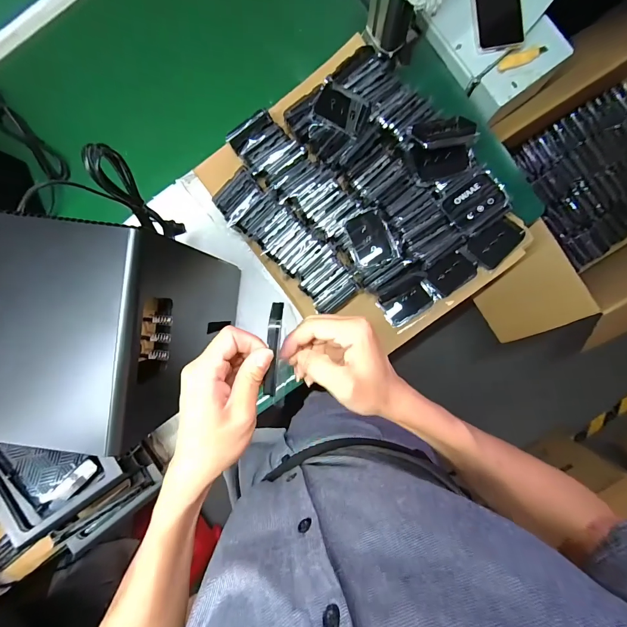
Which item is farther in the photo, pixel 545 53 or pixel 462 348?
pixel 462 348

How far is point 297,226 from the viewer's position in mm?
568

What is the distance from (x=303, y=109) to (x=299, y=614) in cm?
62.5

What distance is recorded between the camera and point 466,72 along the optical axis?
57.6 cm

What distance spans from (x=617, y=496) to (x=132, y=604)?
142.0 cm

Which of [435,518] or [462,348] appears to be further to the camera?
[462,348]

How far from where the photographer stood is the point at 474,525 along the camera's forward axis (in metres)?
0.218

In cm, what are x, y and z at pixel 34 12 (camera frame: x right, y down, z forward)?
(-55.3, -59.6, 66.5)

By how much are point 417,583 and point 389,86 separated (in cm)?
62.7

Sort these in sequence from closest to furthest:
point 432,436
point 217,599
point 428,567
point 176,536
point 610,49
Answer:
point 428,567 < point 217,599 < point 176,536 < point 432,436 < point 610,49

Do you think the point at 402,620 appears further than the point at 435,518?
No

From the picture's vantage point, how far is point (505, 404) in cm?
147.9

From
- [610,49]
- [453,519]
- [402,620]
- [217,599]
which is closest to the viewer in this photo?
[402,620]

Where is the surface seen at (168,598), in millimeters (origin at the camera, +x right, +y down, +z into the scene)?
(-126, 247, 292)

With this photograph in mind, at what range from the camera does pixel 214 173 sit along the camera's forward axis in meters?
0.626

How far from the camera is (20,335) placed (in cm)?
31.4

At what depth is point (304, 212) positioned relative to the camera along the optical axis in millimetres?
568

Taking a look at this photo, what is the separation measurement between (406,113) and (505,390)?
1.326 m

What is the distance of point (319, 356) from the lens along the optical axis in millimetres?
299

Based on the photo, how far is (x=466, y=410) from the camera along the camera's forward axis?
1586mm

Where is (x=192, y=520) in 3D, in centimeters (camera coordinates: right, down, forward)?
(-10.7, 18.2, 29.5)

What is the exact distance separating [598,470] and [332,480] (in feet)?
4.338

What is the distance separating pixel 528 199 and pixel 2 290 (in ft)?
2.446
